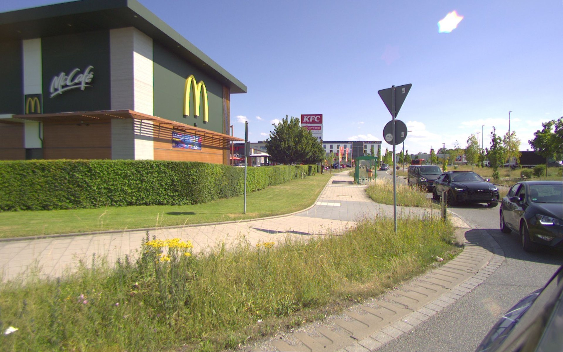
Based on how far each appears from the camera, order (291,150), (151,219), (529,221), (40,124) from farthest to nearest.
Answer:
(291,150)
(40,124)
(151,219)
(529,221)

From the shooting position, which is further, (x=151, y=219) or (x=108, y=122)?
(x=108, y=122)

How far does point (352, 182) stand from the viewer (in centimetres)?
2745

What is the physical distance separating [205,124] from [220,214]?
52.9ft

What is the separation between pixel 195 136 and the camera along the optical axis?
875 inches

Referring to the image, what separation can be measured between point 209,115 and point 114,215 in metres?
16.7

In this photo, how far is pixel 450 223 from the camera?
27.0 ft

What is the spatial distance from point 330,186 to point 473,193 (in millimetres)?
10428

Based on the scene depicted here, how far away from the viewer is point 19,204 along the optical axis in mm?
9290

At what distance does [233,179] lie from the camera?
14.5m

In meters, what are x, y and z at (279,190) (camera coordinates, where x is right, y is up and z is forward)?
(0.08, -1.08, 18.13)

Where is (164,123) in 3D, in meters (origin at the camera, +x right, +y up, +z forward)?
(-6.92, 2.92, 17.85)

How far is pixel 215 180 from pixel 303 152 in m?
18.4

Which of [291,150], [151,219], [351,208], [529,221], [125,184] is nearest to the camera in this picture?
[529,221]

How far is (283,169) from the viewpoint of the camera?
23.9 metres

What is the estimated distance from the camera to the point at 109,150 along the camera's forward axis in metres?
16.3

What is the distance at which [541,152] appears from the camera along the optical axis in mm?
35062

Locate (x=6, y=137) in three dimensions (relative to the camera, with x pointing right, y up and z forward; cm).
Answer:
(-1687, 210, 1809)

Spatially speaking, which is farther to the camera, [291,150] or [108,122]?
[291,150]

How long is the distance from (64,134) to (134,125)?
4.80m

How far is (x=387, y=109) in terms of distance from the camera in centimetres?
706

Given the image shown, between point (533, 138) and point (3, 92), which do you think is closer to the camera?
point (3, 92)

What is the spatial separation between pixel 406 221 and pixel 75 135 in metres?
17.9
